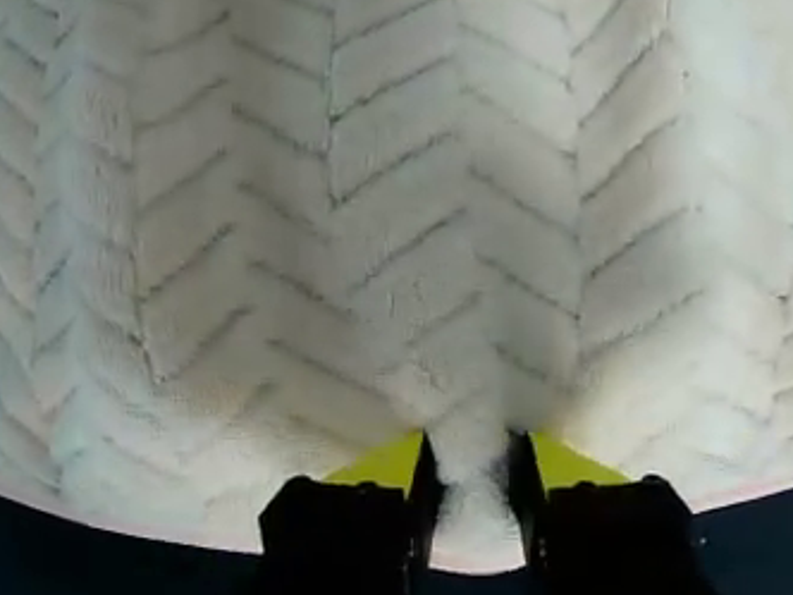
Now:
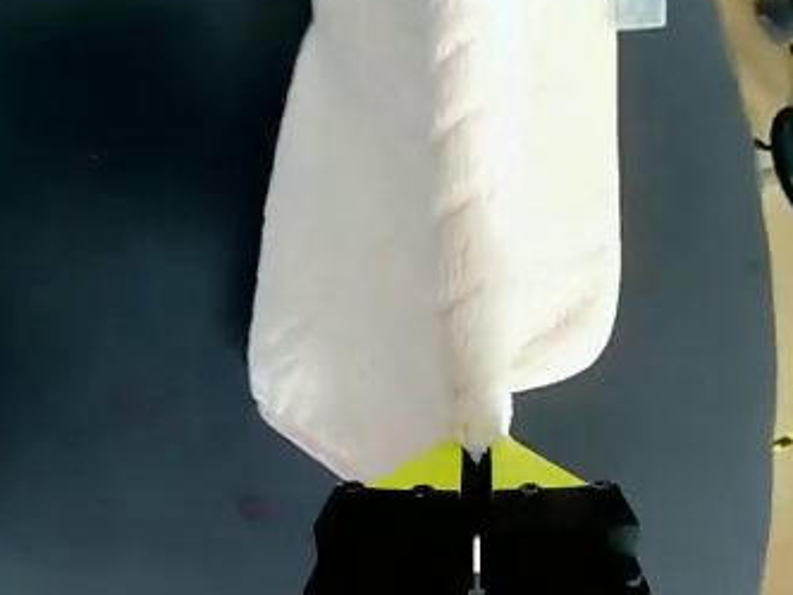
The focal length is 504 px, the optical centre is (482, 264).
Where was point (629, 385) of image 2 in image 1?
out of view
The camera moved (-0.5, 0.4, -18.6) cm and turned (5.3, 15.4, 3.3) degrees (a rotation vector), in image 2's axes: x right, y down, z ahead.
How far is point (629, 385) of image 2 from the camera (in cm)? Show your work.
Match in image 1: out of view, so can't triangulate
Estimated depth ~ 32.2 cm
